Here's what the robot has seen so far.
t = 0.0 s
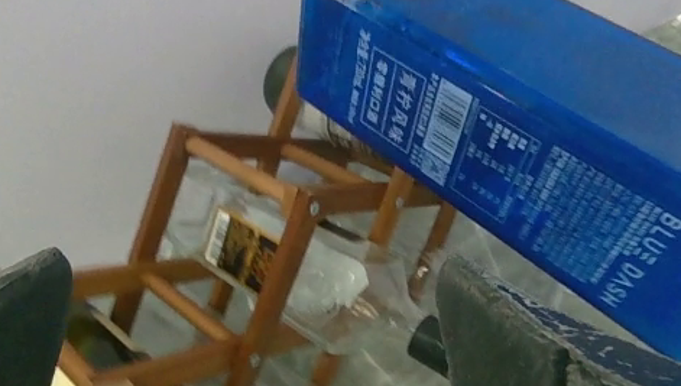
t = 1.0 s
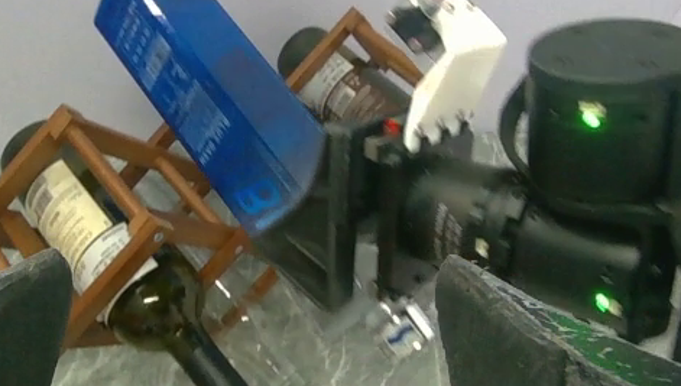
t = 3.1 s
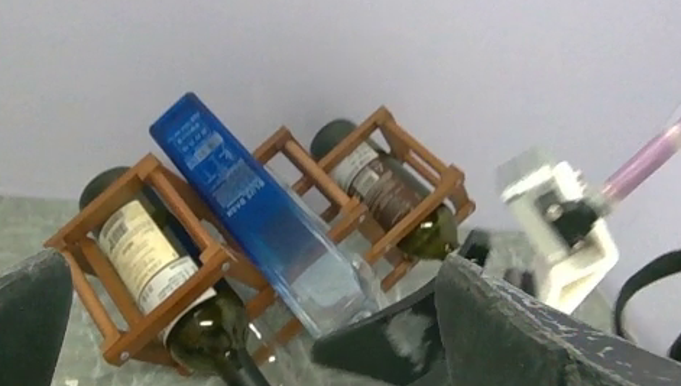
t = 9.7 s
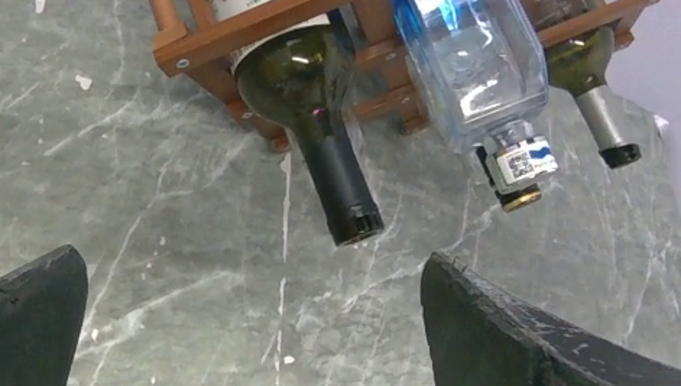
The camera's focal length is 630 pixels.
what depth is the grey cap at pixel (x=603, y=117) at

About 55.3 cm.

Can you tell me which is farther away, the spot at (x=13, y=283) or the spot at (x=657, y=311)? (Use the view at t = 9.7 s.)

The spot at (x=657, y=311).

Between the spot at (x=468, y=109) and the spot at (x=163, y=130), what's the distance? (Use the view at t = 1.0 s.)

About 30.1 cm.

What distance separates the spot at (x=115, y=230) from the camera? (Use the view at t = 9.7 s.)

About 42.7 cm.

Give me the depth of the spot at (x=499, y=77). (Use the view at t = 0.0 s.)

About 19.2 cm.

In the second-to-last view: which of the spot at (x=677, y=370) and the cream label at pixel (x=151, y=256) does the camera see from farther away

The cream label at pixel (x=151, y=256).

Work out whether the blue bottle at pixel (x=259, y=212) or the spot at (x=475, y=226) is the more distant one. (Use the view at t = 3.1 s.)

The spot at (x=475, y=226).

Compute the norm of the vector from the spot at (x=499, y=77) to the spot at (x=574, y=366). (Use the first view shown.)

About 12.1 cm.

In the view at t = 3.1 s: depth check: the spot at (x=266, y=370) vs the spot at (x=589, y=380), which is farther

The spot at (x=266, y=370).

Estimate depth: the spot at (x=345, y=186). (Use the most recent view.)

About 35.0 cm.

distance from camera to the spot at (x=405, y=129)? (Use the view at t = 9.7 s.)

About 63.3 cm.

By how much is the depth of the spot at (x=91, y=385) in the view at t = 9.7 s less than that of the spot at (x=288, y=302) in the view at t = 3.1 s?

12.4 cm.

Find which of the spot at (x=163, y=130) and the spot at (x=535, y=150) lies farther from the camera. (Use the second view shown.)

The spot at (x=163, y=130).

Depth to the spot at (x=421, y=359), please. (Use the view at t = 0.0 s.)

About 38.5 cm.

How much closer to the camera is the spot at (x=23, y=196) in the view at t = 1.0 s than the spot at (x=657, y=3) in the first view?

31.5 cm.

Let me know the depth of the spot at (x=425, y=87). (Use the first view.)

About 20.8 cm.

